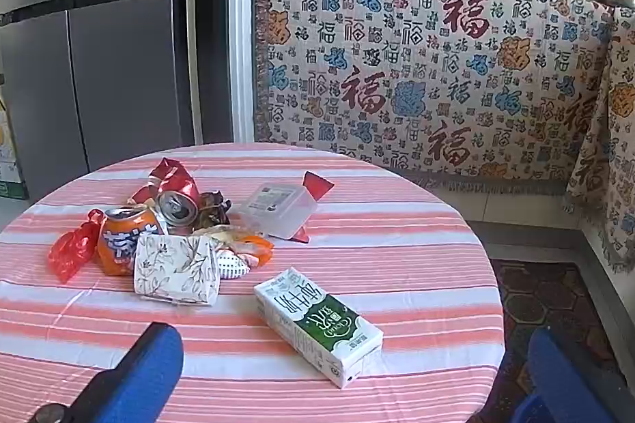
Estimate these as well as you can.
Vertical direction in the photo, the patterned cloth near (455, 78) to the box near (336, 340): down.
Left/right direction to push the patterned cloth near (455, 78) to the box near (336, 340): left.
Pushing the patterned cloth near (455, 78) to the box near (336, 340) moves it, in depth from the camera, closer
